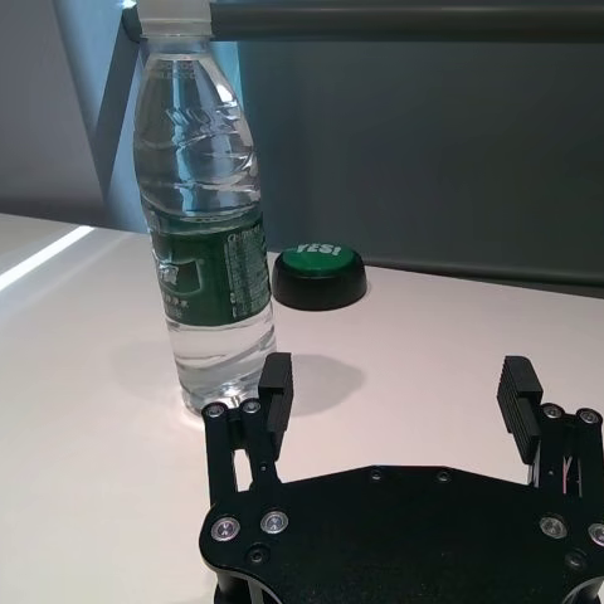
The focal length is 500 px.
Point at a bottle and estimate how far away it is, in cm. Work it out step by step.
Position in the image: (194, 154)
Edge pixels: (143, 211), (258, 189)
Size in the image = sqrt((258 - 143)^2 + (211 - 189)^2) = 117 px
Actual size: about 5.8 cm
Depth = focal length * actual size / size in the image = 500 * 5.8 / 117 = 24.8 cm
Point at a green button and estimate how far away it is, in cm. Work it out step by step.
Position in the image: (312, 258)
Edge pixels: (282, 259), (352, 259)
Size in the image = 352 - 282 = 70 px
Actual size: about 6.2 cm
Depth = focal length * actual size / size in the image = 500 * 6.2 / 70 = 44.3 cm
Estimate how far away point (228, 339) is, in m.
0.276
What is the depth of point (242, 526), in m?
0.103
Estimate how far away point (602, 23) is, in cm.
58.6
